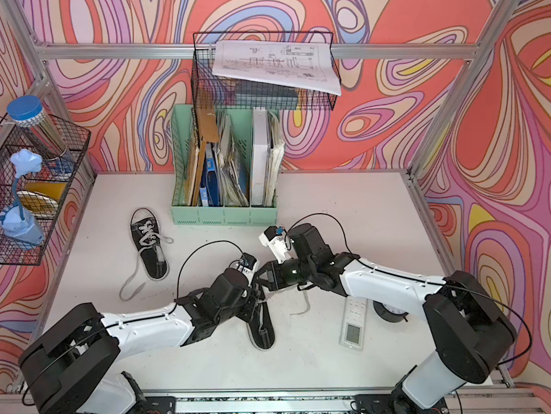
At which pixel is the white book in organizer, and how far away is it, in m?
(259, 135), 0.946 m
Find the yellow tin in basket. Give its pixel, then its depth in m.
(36, 197), 0.714 m
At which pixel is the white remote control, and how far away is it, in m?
(352, 327), 0.861 m
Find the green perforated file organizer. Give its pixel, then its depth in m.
(239, 121), 1.080 m
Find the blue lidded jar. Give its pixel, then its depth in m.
(27, 112), 0.702 m
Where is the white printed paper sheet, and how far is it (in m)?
(311, 65), 0.851 m
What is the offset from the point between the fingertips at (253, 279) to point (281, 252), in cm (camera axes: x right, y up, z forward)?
6.5, 7.7, -5.4
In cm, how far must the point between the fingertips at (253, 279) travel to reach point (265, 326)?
11.9
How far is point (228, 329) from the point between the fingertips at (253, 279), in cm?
14.6
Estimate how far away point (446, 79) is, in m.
0.998
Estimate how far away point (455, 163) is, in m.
1.040
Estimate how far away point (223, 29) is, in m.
0.897
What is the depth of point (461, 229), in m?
1.015
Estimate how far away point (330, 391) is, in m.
0.789
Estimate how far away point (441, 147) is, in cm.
111.6
